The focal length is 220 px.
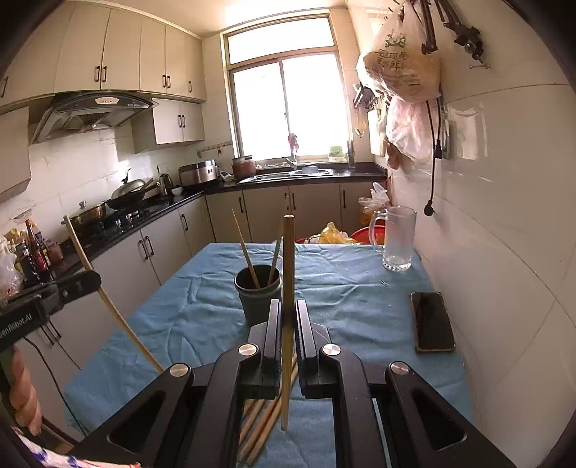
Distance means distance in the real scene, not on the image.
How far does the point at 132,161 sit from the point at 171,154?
54.8cm

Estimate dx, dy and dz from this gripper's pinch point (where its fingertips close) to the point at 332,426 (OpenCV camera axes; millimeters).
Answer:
(60, 190, 80)

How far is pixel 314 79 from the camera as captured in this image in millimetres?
1634

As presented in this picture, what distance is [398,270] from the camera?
50.6cm

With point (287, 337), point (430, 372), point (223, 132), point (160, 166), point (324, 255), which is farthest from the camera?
point (223, 132)

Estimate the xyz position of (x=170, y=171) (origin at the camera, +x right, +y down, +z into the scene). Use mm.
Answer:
(-1167, -790, 1947)

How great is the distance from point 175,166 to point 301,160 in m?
1.308

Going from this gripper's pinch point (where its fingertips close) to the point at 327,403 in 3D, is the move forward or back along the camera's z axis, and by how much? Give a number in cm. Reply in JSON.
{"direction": "forward", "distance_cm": 11.5}

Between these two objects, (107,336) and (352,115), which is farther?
(352,115)

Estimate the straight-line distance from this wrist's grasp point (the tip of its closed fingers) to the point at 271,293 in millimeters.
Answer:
231

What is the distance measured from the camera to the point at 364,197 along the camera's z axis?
1.320m

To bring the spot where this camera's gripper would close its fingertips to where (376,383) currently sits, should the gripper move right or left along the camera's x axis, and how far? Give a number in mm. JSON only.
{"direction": "right", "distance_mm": 32}

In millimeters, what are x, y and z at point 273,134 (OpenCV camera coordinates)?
(-112, -1138, 1994)

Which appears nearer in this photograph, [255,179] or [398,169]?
[398,169]

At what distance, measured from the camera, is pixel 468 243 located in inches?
16.13

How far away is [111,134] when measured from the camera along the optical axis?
117.2cm

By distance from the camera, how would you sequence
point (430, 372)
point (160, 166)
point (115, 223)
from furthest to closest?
point (160, 166), point (115, 223), point (430, 372)

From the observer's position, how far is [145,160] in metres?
1.614

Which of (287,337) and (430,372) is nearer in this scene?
(287,337)

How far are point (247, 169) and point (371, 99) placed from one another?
1245 millimetres

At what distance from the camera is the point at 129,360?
0.311 m

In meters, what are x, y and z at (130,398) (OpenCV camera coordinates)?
(-0.256, 0.249, 0.234)

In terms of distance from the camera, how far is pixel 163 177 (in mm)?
1739

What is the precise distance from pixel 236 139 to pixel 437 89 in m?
2.029

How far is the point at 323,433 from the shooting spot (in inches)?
7.96

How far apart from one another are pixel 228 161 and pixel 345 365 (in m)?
2.320

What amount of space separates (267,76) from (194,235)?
1.707 m
